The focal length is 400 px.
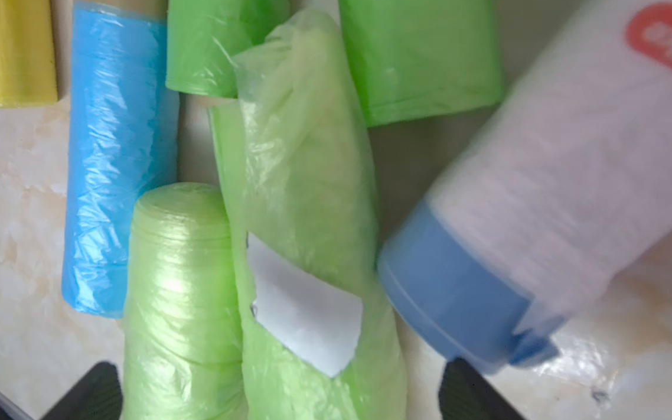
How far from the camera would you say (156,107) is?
0.146 m

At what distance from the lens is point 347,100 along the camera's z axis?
0.351ft

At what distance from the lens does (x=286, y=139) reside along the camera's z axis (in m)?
0.107

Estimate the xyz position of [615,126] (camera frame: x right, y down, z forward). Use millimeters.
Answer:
(57, -17, 91)

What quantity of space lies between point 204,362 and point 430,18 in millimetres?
132

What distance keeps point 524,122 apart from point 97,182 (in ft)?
0.483

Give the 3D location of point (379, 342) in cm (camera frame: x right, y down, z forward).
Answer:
(1.2, 3.6, 12.8)

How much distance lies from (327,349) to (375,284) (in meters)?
0.022

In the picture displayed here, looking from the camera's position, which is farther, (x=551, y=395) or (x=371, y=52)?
(x=551, y=395)

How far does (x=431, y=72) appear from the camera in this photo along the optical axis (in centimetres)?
9.9

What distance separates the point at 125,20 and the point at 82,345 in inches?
7.86

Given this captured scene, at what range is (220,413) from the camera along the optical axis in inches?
6.22

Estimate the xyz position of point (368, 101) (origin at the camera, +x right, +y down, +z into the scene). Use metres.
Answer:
(0.008, -0.028, 0.107)

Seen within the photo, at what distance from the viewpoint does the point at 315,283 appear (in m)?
0.118

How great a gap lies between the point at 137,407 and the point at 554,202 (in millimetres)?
158

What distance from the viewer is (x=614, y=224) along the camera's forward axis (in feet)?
0.315

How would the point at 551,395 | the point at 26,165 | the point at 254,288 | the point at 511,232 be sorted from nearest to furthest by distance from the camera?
the point at 511,232
the point at 254,288
the point at 551,395
the point at 26,165

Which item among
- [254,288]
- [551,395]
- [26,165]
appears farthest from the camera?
[26,165]

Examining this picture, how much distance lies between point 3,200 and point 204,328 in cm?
20.8

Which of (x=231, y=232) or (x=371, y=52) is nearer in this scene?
(x=371, y=52)

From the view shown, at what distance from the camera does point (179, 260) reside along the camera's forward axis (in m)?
0.137

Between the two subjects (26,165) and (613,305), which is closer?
(613,305)

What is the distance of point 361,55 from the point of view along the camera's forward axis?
106 mm
